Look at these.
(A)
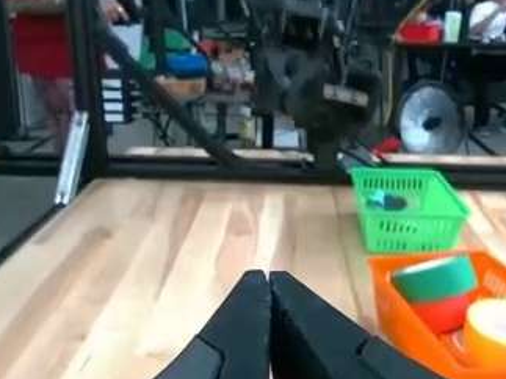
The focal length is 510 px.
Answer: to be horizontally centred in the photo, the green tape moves left.
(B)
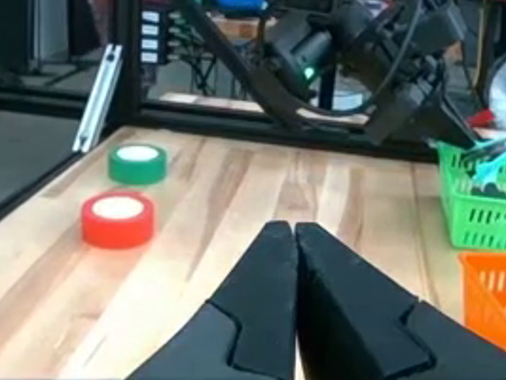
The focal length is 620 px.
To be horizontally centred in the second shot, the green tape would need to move right.
